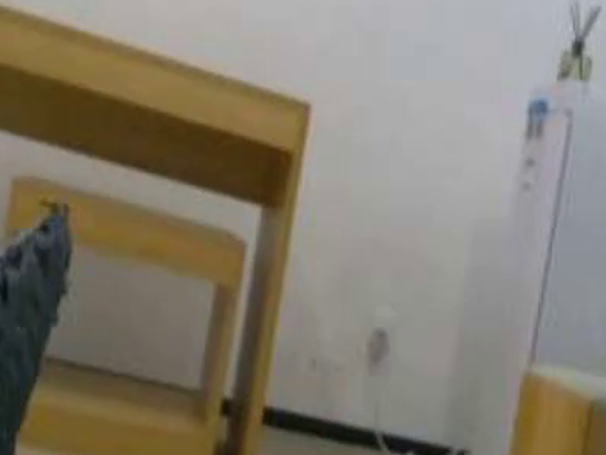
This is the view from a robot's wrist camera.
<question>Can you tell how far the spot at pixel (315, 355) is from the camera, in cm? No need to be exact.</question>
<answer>Along the camera's viewing axis, the spot at pixel (315, 355) is 240 cm out.</answer>
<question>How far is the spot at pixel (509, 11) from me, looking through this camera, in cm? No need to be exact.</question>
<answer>From where the picture was taken, the spot at pixel (509, 11) is about 248 cm away.</answer>
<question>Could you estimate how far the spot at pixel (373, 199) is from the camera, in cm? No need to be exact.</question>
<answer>From the viewpoint of this photo, the spot at pixel (373, 199) is 242 cm away.</answer>
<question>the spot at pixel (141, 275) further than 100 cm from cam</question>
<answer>Yes.</answer>
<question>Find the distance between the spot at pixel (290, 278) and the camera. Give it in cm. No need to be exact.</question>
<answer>The estimated depth of the spot at pixel (290, 278) from the camera is 237 cm.</answer>
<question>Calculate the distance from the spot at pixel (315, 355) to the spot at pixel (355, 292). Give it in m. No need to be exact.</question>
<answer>The Euclidean distance from the spot at pixel (315, 355) to the spot at pixel (355, 292) measures 0.20 m.</answer>
